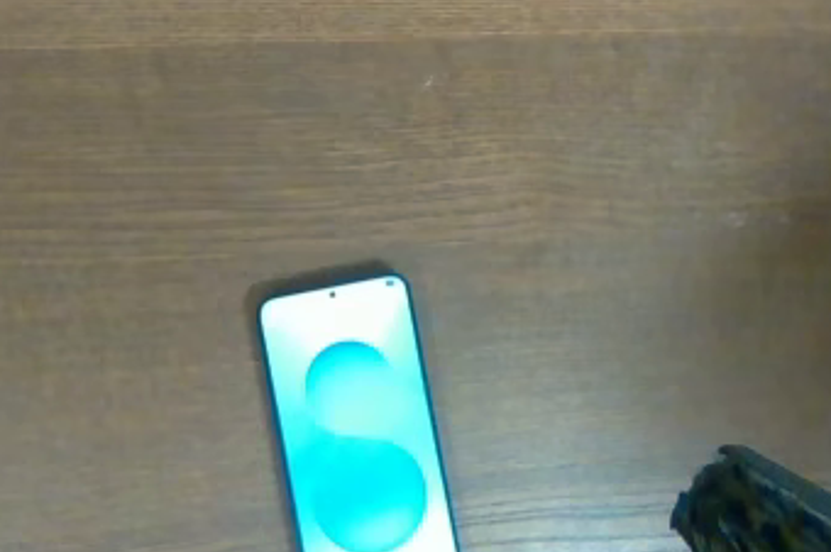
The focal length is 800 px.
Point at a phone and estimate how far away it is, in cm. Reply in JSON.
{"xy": [338, 326], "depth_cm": 38.4}
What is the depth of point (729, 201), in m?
0.428
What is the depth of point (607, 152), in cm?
42.0
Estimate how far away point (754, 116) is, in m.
0.434
